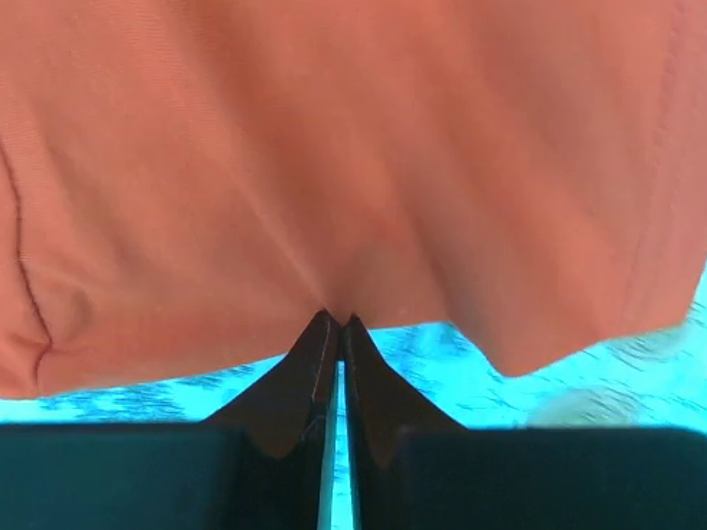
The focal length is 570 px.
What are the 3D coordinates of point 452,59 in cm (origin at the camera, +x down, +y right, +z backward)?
(-4.1, 2.0, -11.3)

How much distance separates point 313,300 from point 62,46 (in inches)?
3.13

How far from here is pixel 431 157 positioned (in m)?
0.125

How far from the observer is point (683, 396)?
173 millimetres

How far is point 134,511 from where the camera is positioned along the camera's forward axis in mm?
30

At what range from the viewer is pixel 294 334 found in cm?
15.3

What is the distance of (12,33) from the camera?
10.8 cm

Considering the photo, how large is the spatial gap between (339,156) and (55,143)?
0.062m

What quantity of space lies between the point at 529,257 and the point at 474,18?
0.187ft

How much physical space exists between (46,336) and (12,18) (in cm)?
8.2

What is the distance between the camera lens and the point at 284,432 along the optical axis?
2.87 inches

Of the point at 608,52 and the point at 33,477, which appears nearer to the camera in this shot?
the point at 33,477

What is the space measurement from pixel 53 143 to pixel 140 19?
35 millimetres

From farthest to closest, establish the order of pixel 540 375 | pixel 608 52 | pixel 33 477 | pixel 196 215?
pixel 540 375 > pixel 196 215 > pixel 608 52 > pixel 33 477

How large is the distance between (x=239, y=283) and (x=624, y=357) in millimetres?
110

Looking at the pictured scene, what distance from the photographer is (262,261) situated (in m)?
0.139

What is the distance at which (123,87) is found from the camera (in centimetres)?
11.5

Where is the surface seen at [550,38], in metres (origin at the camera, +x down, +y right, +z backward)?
(-0.044, 0.038, -0.109)

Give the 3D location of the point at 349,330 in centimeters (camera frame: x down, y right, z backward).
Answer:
(1.5, -0.1, -12.7)

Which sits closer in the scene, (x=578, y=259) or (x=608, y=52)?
(x=608, y=52)

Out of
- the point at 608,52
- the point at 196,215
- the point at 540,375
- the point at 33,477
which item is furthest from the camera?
the point at 540,375

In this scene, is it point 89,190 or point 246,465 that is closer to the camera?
point 246,465

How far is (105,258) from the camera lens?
137mm
